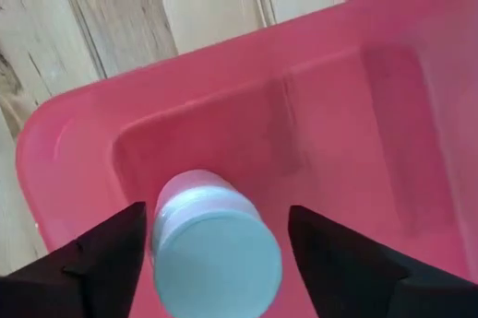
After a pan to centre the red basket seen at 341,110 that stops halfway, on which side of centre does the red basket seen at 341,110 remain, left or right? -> Right.
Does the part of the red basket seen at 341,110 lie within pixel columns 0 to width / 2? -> No.
